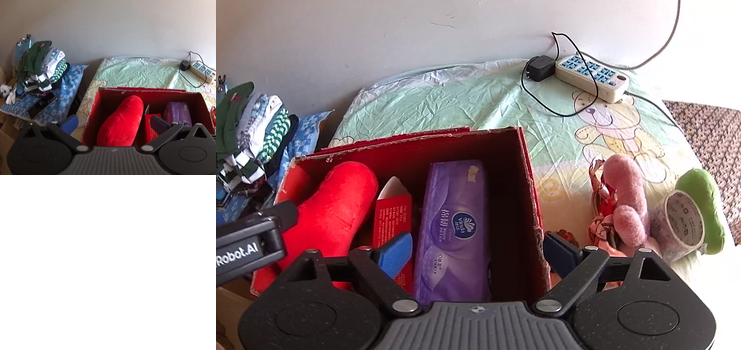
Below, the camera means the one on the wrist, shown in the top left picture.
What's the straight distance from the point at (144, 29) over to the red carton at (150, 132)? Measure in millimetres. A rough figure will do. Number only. 487
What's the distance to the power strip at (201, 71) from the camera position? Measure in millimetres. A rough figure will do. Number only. 418
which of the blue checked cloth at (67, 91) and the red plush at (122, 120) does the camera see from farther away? blue checked cloth
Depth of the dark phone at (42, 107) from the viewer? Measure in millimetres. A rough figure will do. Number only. 422
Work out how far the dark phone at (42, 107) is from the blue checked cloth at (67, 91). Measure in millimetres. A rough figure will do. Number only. 138
